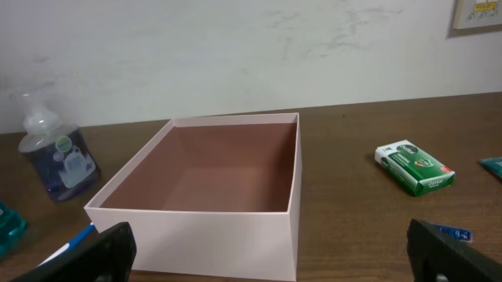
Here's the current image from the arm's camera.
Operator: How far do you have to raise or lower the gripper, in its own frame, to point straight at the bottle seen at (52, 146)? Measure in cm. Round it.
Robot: down: 10 centimeters
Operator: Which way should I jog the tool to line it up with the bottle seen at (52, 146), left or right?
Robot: left
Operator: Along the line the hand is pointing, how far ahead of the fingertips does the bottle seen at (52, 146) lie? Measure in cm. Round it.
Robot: about 28 centimeters
